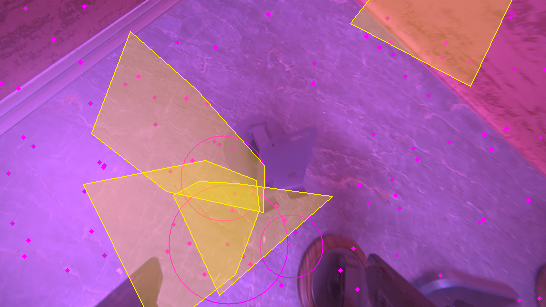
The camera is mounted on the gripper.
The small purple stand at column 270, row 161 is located 0.097 m from the end effector's fingertips.
